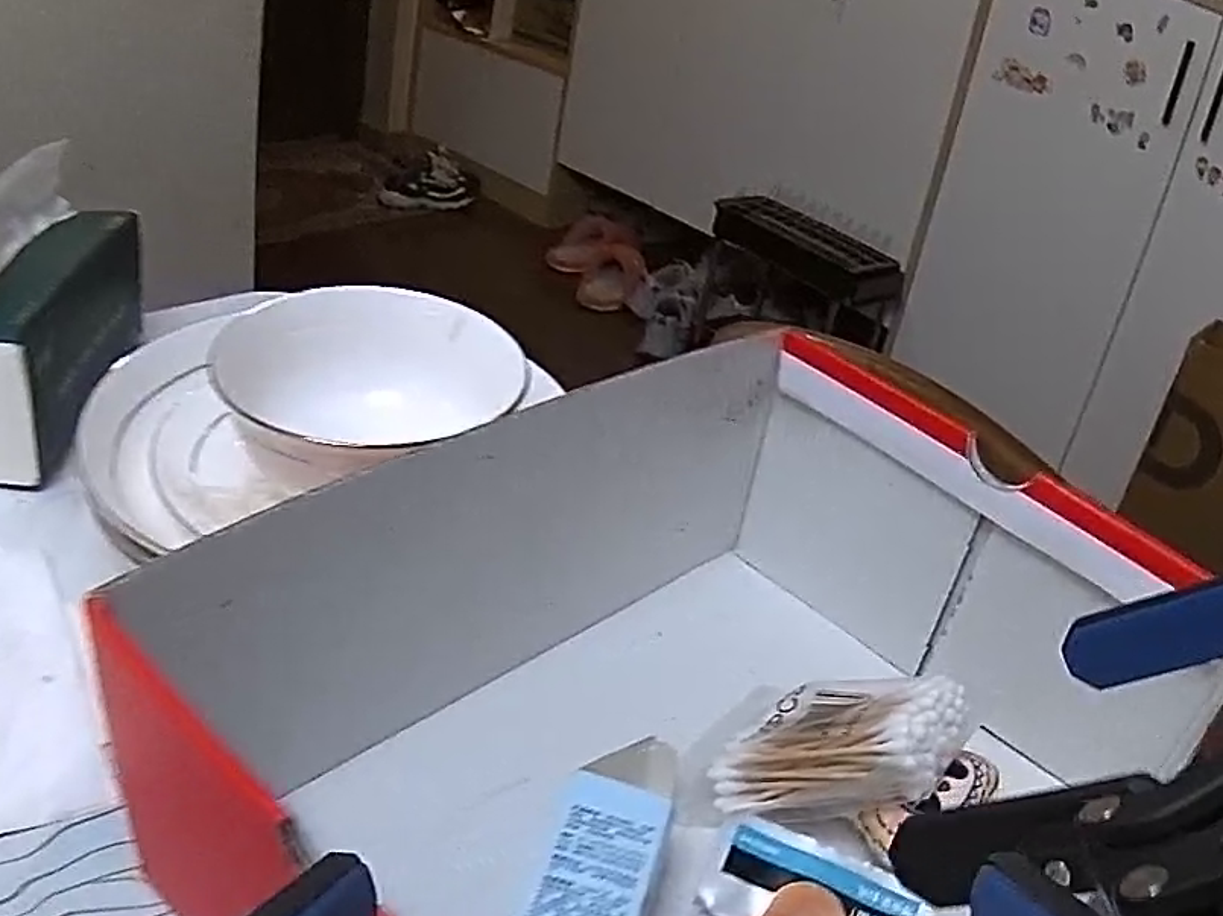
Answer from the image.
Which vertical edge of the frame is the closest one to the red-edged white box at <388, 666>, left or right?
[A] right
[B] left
[B] left
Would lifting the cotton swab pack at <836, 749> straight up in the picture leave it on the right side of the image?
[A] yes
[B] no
[A] yes
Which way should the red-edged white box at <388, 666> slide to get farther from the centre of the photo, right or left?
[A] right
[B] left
[B] left
